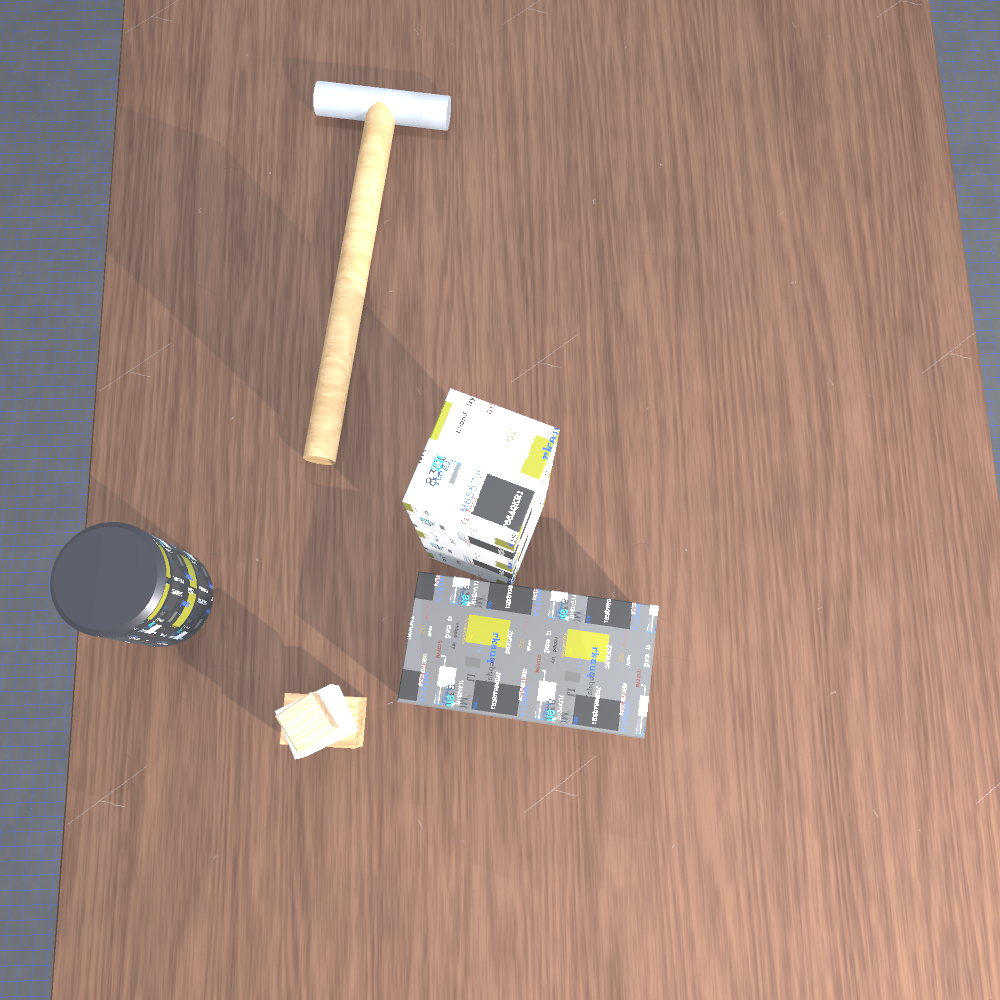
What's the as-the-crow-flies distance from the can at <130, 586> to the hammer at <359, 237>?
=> approx. 324 millimetres
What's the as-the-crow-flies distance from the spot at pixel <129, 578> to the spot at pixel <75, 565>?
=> approx. 36 millimetres
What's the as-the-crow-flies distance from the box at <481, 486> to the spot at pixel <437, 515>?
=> approx. 29 millimetres
